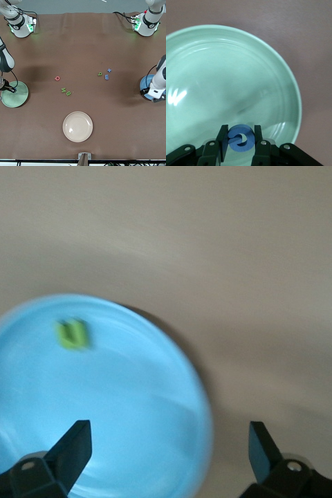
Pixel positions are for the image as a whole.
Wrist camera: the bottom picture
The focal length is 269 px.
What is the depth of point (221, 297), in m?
0.205
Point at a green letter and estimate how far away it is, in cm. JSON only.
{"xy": [73, 334], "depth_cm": 21.5}
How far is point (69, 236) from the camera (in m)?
0.215
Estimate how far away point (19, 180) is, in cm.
21.3
